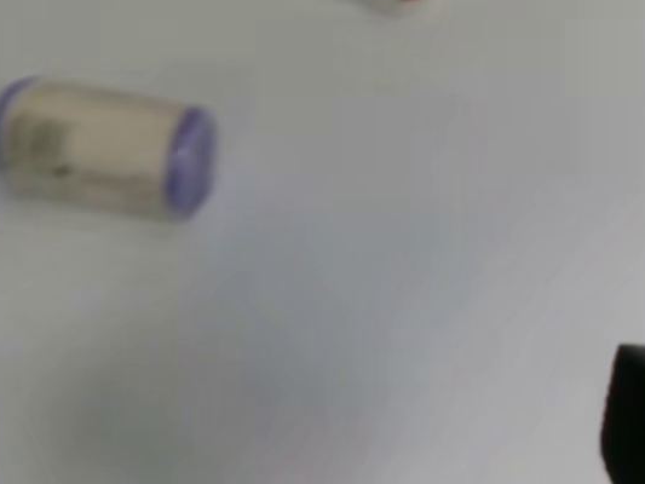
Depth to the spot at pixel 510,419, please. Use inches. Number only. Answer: 13.8
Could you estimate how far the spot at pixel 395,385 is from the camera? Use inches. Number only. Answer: 14.1
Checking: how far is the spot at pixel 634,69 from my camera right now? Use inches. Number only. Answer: 17.9
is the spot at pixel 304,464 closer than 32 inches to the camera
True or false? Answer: true
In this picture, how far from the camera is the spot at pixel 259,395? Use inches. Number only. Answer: 14.1
